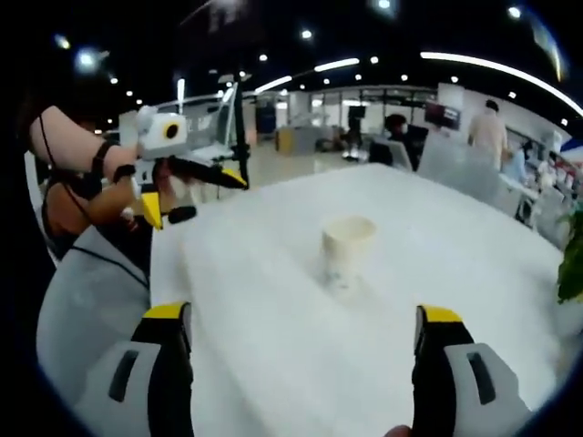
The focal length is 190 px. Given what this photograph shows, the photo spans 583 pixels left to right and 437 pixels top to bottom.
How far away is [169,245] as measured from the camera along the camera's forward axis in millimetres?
394

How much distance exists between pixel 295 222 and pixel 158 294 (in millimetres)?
355

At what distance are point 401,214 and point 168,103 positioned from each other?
624.3 cm

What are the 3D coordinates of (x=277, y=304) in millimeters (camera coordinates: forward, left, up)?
(271, 35, -125)

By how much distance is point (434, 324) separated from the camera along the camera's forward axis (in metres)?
0.071

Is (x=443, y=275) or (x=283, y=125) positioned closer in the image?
(x=443, y=275)

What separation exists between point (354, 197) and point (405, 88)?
5.248m

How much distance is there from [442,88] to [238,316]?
18.247ft

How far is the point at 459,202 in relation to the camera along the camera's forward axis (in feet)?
2.029

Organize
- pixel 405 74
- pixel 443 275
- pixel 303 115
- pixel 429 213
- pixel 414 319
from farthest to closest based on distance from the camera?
pixel 303 115 > pixel 405 74 > pixel 429 213 > pixel 443 275 > pixel 414 319

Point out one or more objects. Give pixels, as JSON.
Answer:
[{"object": "grey chair", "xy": [82, 291]}]

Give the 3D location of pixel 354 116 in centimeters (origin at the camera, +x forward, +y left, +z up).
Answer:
(416.0, -133.0, 258.8)

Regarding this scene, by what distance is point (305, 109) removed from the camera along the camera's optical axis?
5149 mm

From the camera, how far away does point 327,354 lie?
0.648 ft

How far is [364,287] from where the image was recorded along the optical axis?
0.296 metres

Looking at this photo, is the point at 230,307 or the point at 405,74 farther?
the point at 405,74

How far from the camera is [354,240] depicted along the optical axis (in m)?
0.232

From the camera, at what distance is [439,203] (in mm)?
597
